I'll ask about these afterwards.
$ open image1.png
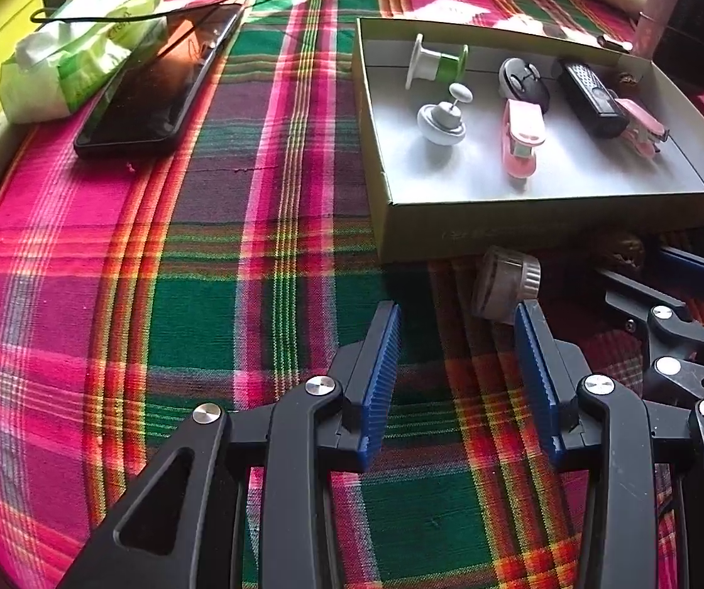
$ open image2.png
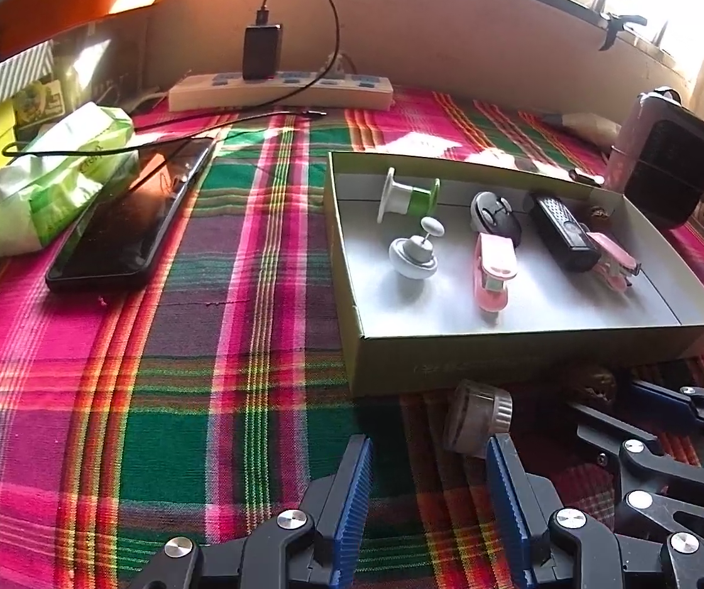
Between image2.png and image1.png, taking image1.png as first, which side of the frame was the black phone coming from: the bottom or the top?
The top
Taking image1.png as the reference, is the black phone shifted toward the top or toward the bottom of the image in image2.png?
Toward the bottom
